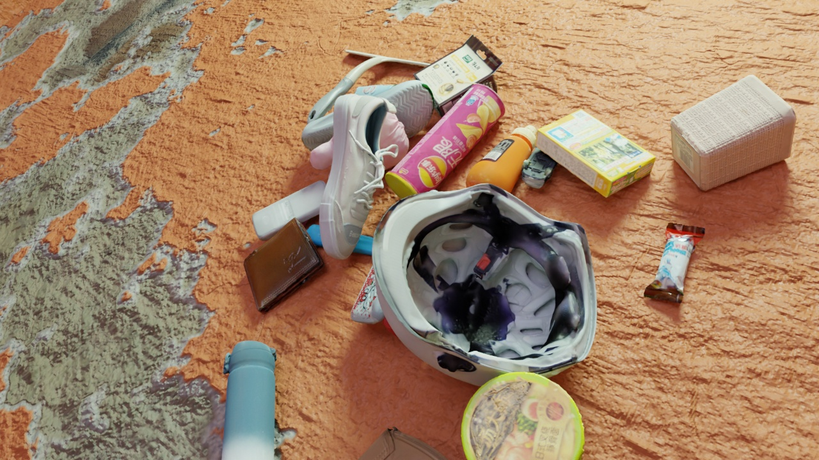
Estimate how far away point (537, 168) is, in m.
0.827
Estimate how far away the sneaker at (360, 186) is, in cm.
84.7
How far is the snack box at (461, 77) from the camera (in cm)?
100.0
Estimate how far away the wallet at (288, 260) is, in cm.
90.1
